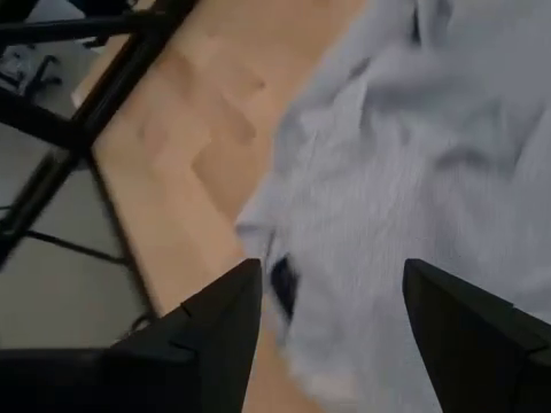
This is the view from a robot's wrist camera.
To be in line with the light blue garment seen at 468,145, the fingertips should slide 78 millimeters right.
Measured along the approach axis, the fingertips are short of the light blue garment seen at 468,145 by 95 millimeters.
